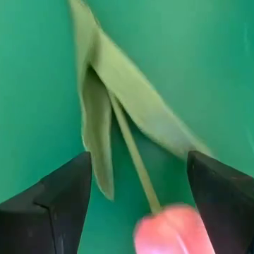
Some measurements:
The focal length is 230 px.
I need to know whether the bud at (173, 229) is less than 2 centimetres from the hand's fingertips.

No

